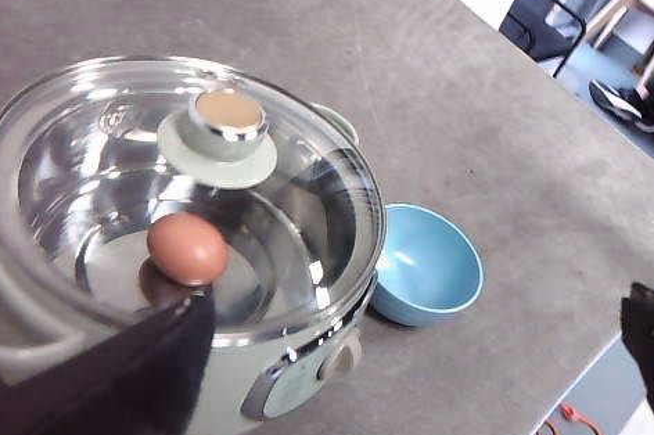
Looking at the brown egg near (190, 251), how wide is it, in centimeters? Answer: 5.3 centimeters
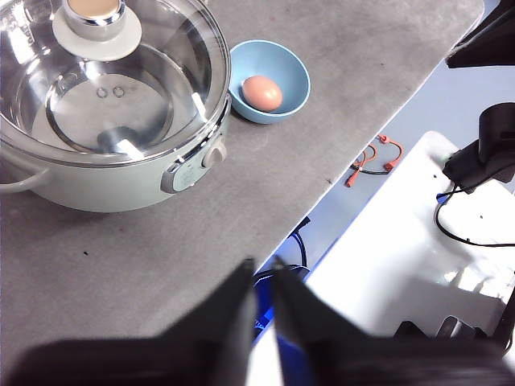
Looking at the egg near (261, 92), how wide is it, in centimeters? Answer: 5.3 centimeters
